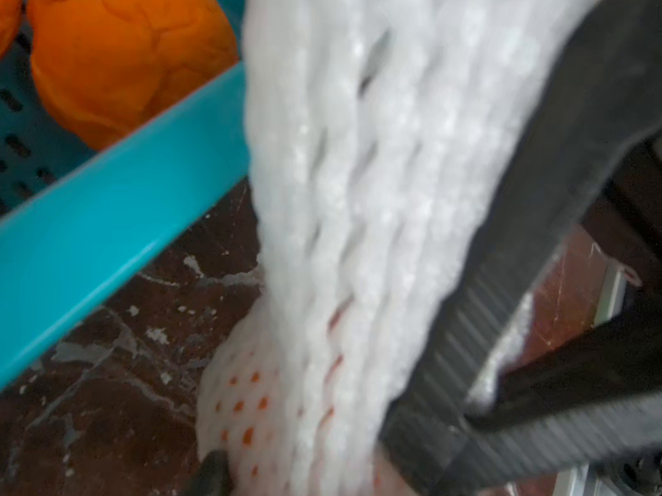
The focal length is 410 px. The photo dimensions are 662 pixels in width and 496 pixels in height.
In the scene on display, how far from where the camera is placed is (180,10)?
0.124 meters

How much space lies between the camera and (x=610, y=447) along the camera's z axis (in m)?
0.066

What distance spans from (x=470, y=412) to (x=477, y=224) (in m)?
0.031

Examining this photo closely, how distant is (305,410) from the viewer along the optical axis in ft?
0.226

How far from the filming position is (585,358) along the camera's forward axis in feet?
0.264

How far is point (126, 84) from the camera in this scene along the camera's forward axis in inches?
4.77

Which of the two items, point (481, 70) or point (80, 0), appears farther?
point (80, 0)

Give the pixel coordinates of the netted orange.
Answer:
[248,432]

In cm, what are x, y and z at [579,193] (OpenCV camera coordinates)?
(3.4, -0.7, 5.7)

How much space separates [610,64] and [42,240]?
3.10 inches

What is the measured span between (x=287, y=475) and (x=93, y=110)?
0.372 feet

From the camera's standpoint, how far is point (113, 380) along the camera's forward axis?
0.479 ft

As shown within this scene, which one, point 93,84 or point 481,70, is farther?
point 93,84

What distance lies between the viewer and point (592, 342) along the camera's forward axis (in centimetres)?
8.4

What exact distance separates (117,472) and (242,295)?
7.1 centimetres

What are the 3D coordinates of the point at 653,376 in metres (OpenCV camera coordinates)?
(0.052, 0.019, 0.068)

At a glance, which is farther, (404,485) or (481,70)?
(404,485)

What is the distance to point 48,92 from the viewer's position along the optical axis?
0.123m
